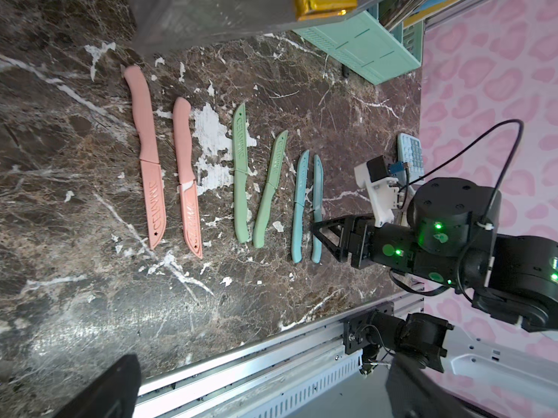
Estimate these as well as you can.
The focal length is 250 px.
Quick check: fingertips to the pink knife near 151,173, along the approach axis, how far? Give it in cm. Around 19.3 centimetres
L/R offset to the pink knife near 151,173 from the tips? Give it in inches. Left: 4.5 inches
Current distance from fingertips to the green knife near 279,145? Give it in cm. Around 31.6 centimetres
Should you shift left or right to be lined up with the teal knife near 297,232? Right
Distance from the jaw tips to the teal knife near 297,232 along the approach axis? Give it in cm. Around 28.4 centimetres
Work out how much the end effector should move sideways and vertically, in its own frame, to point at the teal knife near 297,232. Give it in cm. Right: 5.4 centimetres, down: 10.0 centimetres
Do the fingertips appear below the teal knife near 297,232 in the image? Yes
